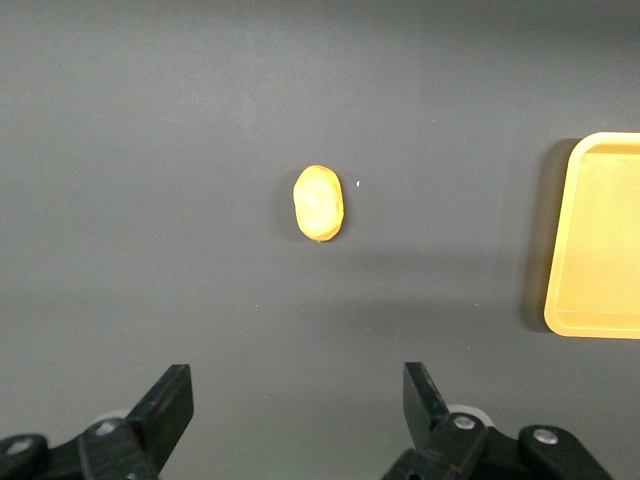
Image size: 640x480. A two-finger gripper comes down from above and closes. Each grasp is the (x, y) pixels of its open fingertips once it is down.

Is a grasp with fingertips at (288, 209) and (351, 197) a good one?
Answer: Yes

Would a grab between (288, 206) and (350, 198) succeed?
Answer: Yes

